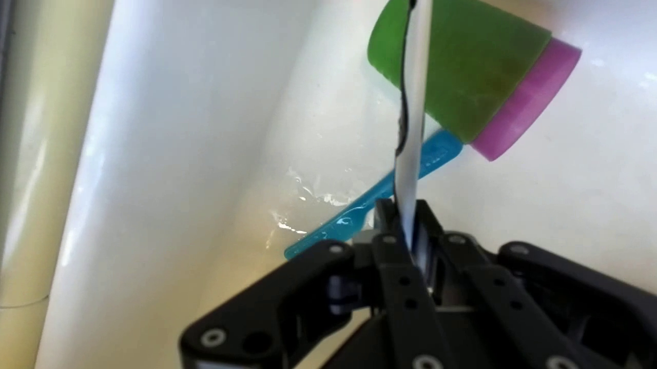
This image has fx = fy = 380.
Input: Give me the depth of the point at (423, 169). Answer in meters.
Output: ~0.281 m
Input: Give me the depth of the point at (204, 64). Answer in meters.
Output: ~0.189 m
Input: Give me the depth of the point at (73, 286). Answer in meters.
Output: ~0.190 m
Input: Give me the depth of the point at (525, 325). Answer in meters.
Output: ~0.079 m
